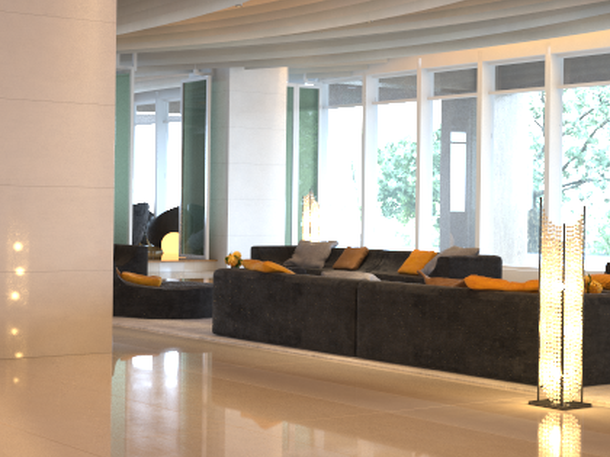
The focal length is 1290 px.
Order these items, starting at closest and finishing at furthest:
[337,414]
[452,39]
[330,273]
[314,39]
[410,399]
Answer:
1. [337,414]
2. [410,399]
3. [330,273]
4. [452,39]
5. [314,39]

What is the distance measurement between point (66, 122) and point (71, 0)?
2.98ft

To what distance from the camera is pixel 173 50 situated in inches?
769

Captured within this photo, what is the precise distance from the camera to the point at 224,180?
72.9 feet

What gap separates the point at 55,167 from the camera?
934 cm

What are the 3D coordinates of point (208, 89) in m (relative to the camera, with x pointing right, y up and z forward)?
(-1.67, 2.41, 22.17)

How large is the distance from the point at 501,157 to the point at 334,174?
4073 millimetres

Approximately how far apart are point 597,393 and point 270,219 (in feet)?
49.0

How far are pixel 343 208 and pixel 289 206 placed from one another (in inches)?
40.1

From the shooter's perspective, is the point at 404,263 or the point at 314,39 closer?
the point at 404,263

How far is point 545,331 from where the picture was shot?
24.7 ft

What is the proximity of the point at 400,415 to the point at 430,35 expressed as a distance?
39.5 feet

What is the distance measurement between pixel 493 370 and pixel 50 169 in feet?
11.3

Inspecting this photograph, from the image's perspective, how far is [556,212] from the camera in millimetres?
20001

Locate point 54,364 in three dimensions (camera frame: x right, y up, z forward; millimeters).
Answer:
(-1742, -951, 8858)

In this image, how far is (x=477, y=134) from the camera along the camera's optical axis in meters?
21.0

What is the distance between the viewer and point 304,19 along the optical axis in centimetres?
1721

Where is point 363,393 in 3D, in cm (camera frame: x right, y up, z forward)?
(35, -100, 784)

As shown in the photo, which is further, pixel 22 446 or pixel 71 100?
pixel 71 100

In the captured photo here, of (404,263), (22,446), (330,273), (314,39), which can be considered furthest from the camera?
(314,39)

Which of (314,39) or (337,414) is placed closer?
(337,414)

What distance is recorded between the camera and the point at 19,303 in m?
9.19

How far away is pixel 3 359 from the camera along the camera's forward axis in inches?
359
